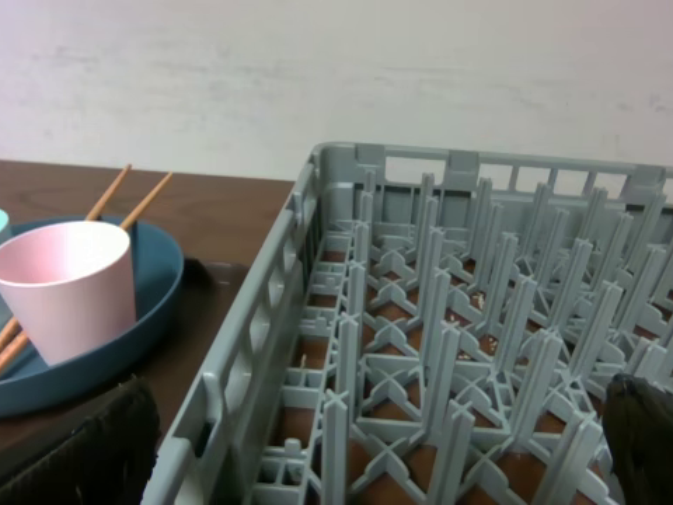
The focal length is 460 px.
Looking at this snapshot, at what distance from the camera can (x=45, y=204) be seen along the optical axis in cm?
54.8

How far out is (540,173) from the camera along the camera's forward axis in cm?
49.7

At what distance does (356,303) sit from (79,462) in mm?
223

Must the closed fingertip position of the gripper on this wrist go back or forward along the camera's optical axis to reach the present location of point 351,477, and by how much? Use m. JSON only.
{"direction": "forward", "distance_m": 0.153}

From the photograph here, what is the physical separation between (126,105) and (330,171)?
0.315m

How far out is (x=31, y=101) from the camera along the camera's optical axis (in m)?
0.614

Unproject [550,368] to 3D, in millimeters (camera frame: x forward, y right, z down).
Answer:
(237, 115, 62)

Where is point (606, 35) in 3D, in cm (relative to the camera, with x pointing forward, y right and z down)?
(48.9, 30.6, -24.6)

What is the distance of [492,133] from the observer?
55.7 centimetres

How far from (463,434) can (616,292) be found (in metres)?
0.148

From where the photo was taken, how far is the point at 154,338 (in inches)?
12.80

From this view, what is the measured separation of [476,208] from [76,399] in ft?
1.203

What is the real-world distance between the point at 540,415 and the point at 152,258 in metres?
0.327

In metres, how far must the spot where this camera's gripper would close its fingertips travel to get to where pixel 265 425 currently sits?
0.183

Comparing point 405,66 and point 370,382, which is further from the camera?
point 405,66

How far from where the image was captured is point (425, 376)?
303mm

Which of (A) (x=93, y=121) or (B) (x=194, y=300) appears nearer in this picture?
(B) (x=194, y=300)

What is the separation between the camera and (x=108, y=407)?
0.280 feet

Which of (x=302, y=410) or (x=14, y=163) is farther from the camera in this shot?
(x=14, y=163)

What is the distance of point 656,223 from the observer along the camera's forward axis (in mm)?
442

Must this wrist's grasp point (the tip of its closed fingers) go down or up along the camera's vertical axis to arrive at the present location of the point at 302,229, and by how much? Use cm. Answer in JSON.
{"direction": "up", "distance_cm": 5.3}

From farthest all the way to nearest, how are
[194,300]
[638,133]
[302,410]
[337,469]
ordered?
[638,133]
[194,300]
[302,410]
[337,469]

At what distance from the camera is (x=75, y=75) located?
1.934ft

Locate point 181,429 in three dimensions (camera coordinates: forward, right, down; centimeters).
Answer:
(17.3, -5.7, 6.6)

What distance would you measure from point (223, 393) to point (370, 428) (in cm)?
10.5

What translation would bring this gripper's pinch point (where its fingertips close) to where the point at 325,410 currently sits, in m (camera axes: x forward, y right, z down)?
(0.101, -0.011, 0.033)

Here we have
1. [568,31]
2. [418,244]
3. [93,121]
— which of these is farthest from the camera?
[93,121]
